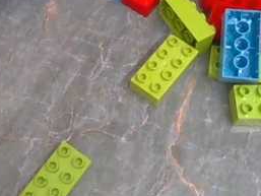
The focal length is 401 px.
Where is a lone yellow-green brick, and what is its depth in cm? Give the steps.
Location: (54, 180)
Opposite edges: (40, 170), (68, 192)
Span in pixels = √((68 − 40)² + (192 − 170)²) = 36 px
Physical span ≈ 3.1 cm
Distance = focal length × physical span / span in pixels = 401 × 3.1 / 36 = 34.5 cm
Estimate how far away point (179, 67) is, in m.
0.365
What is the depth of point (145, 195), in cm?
33.7
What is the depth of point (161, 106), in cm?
37.2
